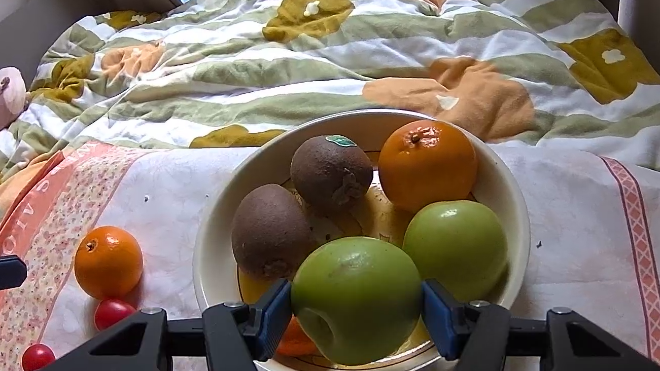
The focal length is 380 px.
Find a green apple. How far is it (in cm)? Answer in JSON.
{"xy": [356, 299], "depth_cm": 11.4}
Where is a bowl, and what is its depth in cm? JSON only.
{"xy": [518, 210], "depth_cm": 19.4}
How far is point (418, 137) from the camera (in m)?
0.210
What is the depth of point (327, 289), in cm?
11.7
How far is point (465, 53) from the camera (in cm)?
64.3
